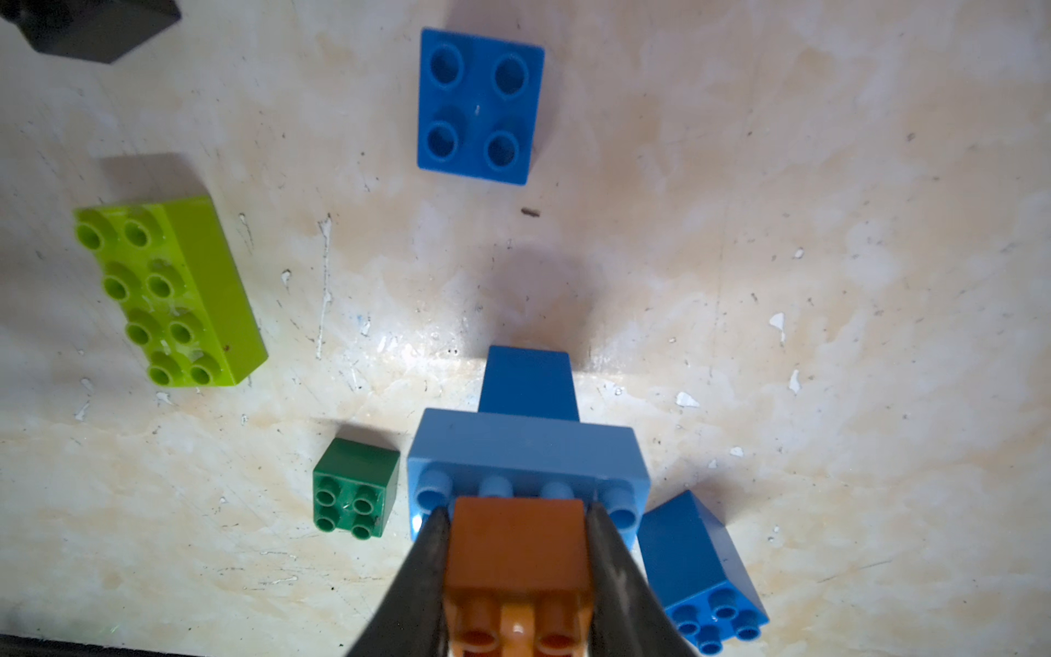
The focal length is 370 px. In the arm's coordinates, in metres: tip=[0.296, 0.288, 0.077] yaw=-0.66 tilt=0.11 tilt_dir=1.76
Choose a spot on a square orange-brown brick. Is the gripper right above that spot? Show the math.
Square orange-brown brick: at (517, 554)
Going straight down, the gripper lands at: (516, 526)
Gap right in the picture ~ 0.001 m
Gap up in the picture ~ 0.011 m (measured parallel to the ground, though from here the point appears below the landing spot)
Picture right, in the arm's axes = (cos(yaw), sin(yaw)) = (cos(-0.66), sin(-0.66)) = (0.790, -0.613)
Picture up, in the arm's axes = (-sin(yaw), cos(yaw)) = (0.613, 0.790)
Move = gap right * picture right + gap up * picture up = 0.001 * (0.790, -0.613) + 0.011 * (0.613, 0.790) = (0.008, 0.008) m
Goal = tip + move = (0.296, 0.288) + (0.008, 0.008) = (0.304, 0.296) m
Length of the move = sqrt(0.008**2 + 0.008**2) = 0.011 m
Lined up (within 0.02 m)? 0.011 < 0.02, so yes
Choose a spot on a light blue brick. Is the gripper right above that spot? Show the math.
Light blue brick: at (524, 450)
Going straight down, the gripper lands at: (516, 526)
Gap right in the picture ~ 0.001 m
Gap up in the picture ~ 0.012 m
Picture right, in the arm's axes = (cos(yaw), sin(yaw)) = (cos(-0.66), sin(-0.66)) = (0.790, -0.613)
Picture up, in the arm's axes = (-sin(yaw), cos(yaw)) = (0.613, 0.790)
Move = gap right * picture right + gap up * picture up = 0.001 * (0.790, -0.613) + 0.012 * (0.613, 0.790) = (0.008, 0.009) m
Goal = tip + move = (0.296, 0.288) + (0.008, 0.009) = (0.304, 0.297) m
Length of the move = sqrt(0.008**2 + 0.009**2) = 0.012 m
Lined up (within 0.02 m)? 0.012 < 0.02, so yes
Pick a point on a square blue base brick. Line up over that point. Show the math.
Square blue base brick: at (529, 385)
Going straight down, the gripper lands at: (516, 526)
Gap right in the picture ~ 0.001 m
Gap up in the picture ~ 0.012 m
Picture right, in the arm's axes = (cos(yaw), sin(yaw)) = (cos(-0.66), sin(-0.66)) = (0.790, -0.613)
Picture up, in the arm's axes = (-sin(yaw), cos(yaw)) = (0.613, 0.790)
Move = gap right * picture right + gap up * picture up = 0.001 * (0.790, -0.613) + 0.012 * (0.613, 0.790) = (0.008, 0.009) m
Goal = tip + move = (0.296, 0.288) + (0.008, 0.009) = (0.304, 0.297) m
Length of the move = sqrt(0.008**2 + 0.009**2) = 0.012 m
Already lined up (within 0.02 m)? 0.012 < 0.02, so yes
